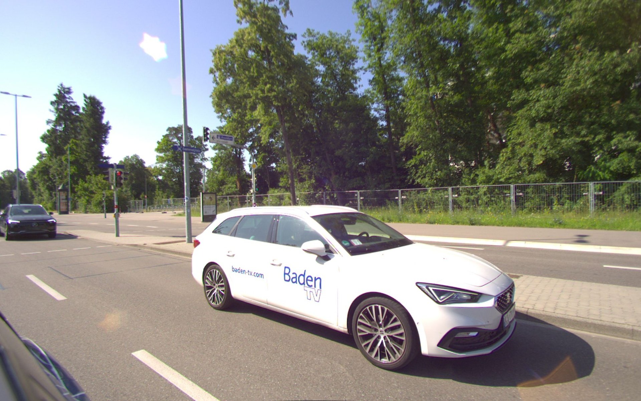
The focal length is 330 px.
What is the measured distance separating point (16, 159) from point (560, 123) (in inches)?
1800

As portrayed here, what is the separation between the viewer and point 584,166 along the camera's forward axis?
19.1 metres

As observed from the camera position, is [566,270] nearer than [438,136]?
Yes

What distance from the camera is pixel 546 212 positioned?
62.2 feet

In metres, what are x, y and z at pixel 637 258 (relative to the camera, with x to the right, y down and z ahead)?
(8.54, 1.51, 8.83)

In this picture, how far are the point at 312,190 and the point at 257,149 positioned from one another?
7.96 m

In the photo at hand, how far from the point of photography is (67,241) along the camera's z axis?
15.0 meters

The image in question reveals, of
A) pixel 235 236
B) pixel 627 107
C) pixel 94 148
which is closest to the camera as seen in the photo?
pixel 235 236

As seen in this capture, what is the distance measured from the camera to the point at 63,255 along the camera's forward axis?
10.5 meters

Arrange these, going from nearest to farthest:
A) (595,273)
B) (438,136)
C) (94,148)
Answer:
(595,273)
(438,136)
(94,148)

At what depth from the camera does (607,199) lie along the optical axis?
21.2m

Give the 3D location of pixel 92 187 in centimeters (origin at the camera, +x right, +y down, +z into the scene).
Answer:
(-4234, -222, 6321)

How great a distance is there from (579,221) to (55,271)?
65.2ft

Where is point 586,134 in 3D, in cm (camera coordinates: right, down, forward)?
(1502, -347, 1844)

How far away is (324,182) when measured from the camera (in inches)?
1382

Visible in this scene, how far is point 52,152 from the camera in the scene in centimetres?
7785

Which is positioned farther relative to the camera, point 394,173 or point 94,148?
point 94,148

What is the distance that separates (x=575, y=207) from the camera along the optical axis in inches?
711

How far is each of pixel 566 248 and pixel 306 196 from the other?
73.0 ft

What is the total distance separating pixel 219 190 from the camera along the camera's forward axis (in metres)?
42.9

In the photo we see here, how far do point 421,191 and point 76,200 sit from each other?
228ft

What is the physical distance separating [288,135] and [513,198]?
19300 mm

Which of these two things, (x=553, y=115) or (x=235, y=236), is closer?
(x=235, y=236)
